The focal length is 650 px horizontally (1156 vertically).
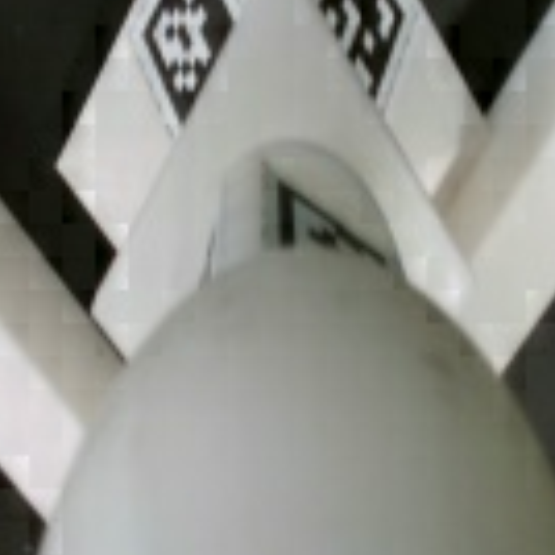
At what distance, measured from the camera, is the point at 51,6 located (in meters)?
0.18

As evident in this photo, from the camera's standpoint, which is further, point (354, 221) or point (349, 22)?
point (349, 22)

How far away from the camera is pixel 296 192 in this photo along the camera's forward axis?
10.6 centimetres

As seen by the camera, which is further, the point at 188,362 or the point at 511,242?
the point at 511,242

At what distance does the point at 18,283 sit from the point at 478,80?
0.433 ft

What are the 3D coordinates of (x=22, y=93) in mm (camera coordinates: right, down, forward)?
(-71, -29, 181)

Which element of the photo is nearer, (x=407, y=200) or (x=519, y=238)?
(x=407, y=200)

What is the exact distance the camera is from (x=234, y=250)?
0.301ft

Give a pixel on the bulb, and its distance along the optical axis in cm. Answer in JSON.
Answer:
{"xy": [312, 511], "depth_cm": 5.4}

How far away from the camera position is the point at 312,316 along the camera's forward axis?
6.5cm

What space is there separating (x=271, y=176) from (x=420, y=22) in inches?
3.12

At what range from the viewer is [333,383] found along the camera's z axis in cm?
6.0

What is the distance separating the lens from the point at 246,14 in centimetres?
11.9

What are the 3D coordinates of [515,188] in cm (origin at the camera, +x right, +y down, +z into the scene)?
(5.9, -1.2, 16.4)

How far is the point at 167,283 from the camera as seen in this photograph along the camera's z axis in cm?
12.8

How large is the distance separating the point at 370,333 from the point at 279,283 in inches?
0.41

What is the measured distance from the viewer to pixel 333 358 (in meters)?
0.06

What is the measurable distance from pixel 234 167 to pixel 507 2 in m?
0.10
